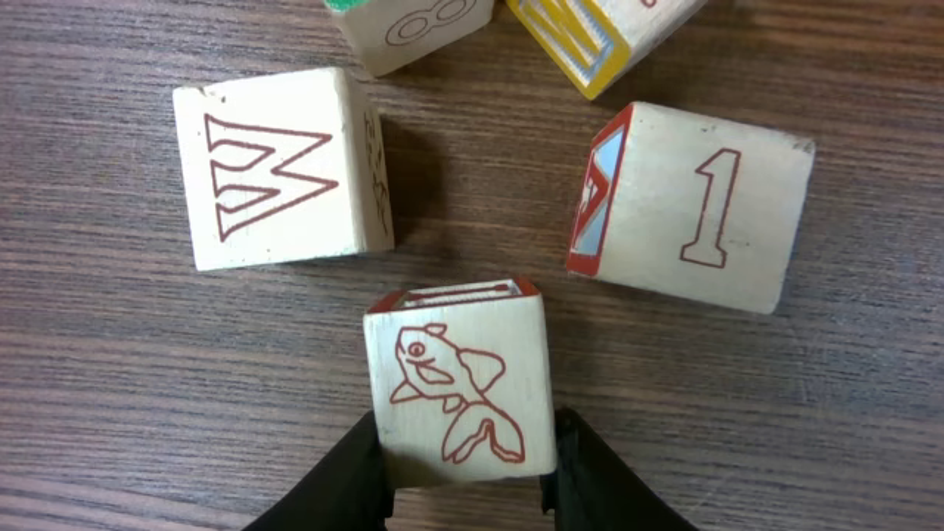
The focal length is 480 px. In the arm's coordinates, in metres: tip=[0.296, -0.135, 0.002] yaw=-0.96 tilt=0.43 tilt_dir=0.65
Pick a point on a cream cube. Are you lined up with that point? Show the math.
Cream cube: pixel (280, 139)
Where the gripper would land: (467, 436)
Error right in the picture ~ -0.030 m
Error up in the picture ~ 0.055 m
Picture right, in the arm's axes = (cos(yaw), sin(yaw)) = (cos(-0.96), sin(-0.96)) = (0.574, -0.819)
Picture up, in the arm's axes = (-sin(yaw), cos(yaw)) = (0.819, 0.574)
Move = error right * picture right + error up * picture up = -0.030 * (0.574, -0.819) + 0.055 * (0.819, 0.574) = (0.028, 0.056) m
Target = tip + move = (0.296, -0.135) + (0.028, 0.056) = (0.324, -0.079) m
Distance to move = sqrt(0.028**2 + 0.056**2) = 0.063 m
Lined up (within 0.02 m)? 0.063 >= 0.02, so no
